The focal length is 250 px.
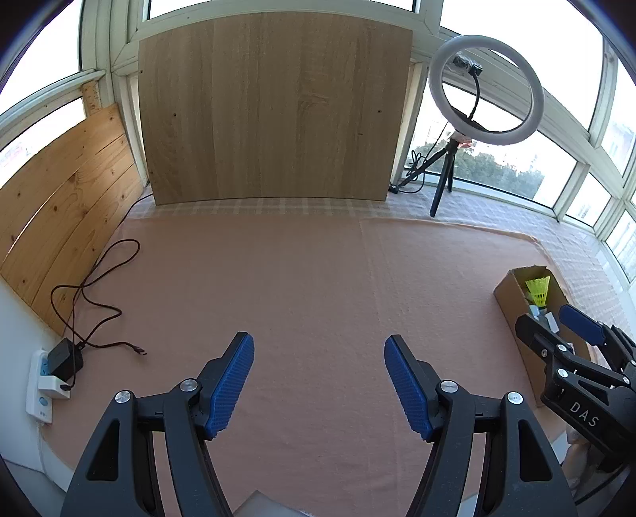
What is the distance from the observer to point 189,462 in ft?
0.13

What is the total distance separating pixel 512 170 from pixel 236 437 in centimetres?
102.7

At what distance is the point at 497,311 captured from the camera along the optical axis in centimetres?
36.0

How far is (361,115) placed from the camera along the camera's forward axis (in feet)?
1.33

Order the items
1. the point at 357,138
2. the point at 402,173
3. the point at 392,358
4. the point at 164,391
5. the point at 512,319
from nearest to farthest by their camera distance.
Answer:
the point at 392,358, the point at 164,391, the point at 512,319, the point at 357,138, the point at 402,173

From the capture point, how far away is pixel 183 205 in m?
0.48

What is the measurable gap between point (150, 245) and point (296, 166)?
33.7cm

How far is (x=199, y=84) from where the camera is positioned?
12.69 inches

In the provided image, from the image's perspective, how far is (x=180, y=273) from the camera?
358 millimetres

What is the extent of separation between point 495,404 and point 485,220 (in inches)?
25.92

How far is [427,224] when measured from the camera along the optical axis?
498 mm

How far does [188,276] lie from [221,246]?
3.19 inches

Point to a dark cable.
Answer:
[94, 306]

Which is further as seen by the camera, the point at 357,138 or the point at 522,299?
the point at 357,138

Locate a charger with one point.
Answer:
(66, 360)

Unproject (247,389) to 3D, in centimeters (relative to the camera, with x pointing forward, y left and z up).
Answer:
(26.0, 8.7, -14.2)

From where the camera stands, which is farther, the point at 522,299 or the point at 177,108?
the point at 177,108

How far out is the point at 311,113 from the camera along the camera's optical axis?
1.303ft

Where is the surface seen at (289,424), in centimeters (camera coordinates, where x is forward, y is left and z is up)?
(23.8, 3.5, -17.5)
